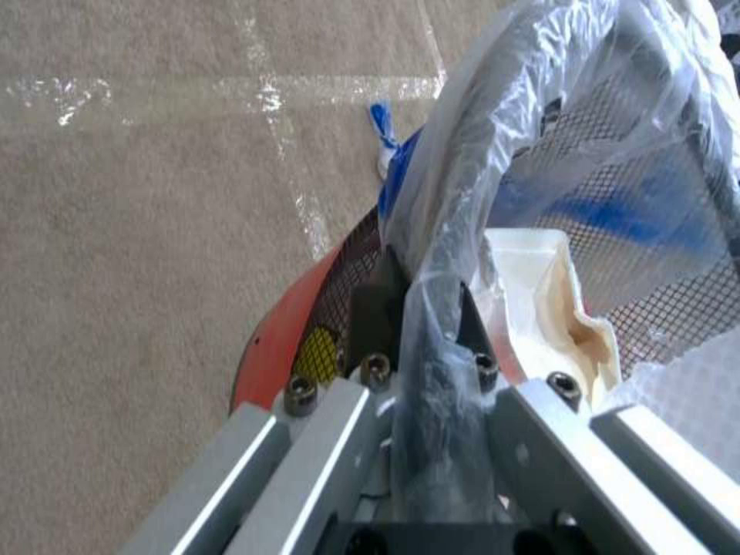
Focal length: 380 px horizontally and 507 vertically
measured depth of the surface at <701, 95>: 14.5 centimetres.
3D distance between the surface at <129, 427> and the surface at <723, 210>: 44.9 centimetres.
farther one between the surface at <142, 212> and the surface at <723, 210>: The surface at <142, 212>.
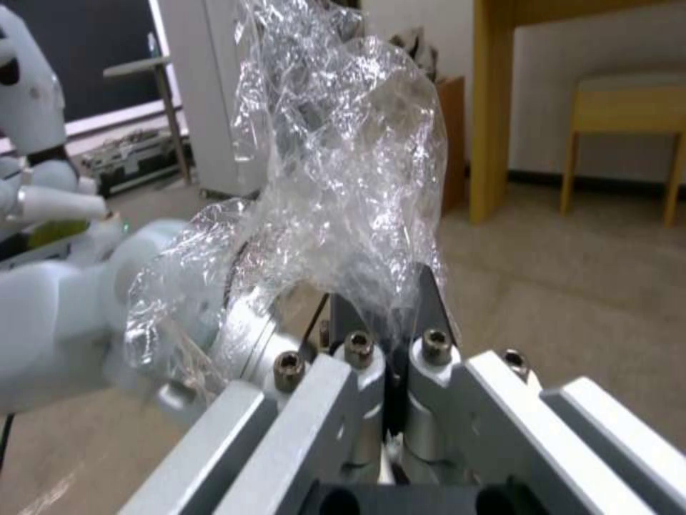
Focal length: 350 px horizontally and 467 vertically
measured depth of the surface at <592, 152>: 155.0 centimetres.
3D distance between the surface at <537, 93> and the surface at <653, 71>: 47.2 centimetres.
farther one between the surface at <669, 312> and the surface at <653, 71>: The surface at <653, 71>.
